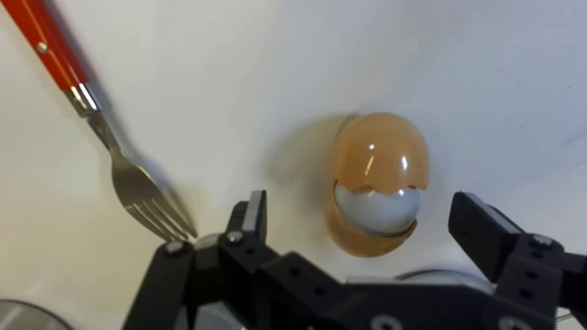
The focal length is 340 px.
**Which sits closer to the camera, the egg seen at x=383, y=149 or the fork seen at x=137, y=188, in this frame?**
the egg

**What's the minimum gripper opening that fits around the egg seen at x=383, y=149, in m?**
0.04 meters

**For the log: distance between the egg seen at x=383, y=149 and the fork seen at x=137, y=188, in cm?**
13 centimeters

